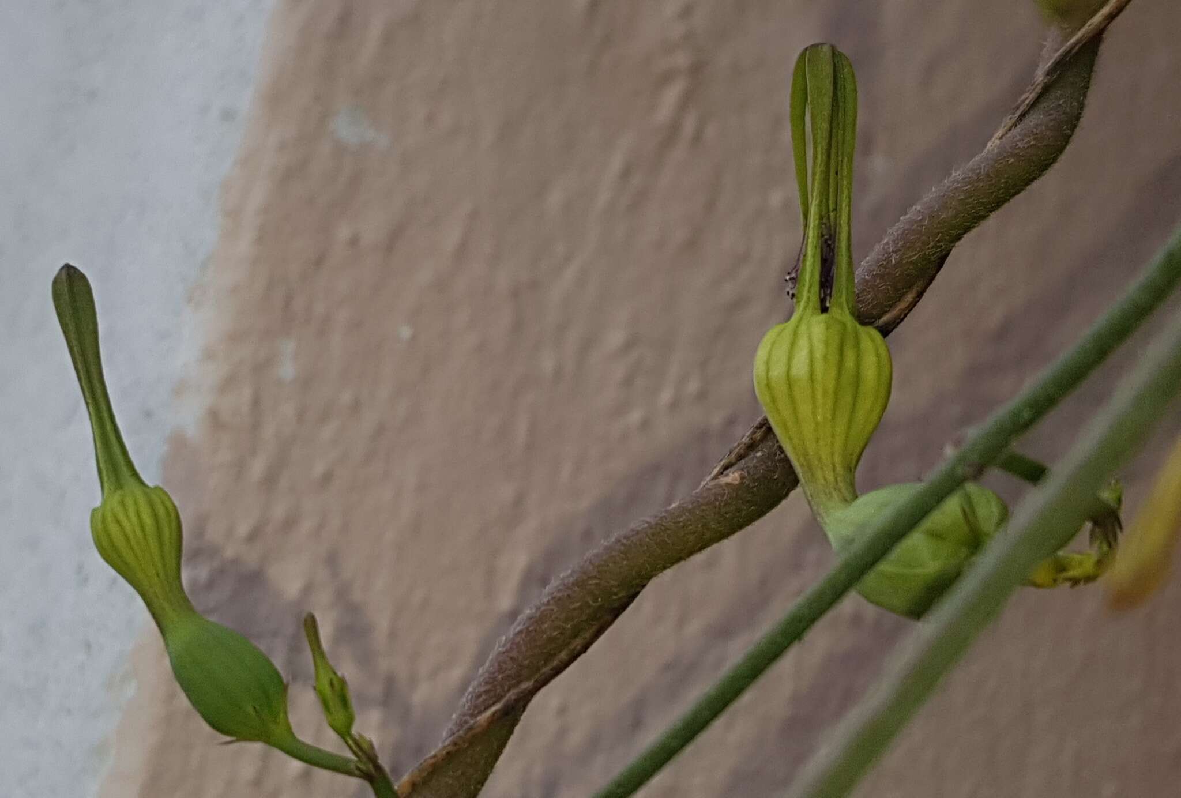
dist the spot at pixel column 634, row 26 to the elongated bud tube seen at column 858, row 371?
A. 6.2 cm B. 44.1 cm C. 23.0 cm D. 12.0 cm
A.
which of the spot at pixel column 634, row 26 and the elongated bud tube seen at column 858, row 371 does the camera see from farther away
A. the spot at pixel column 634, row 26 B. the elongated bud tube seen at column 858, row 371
A.
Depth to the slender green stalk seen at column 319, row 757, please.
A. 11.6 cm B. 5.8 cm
A.
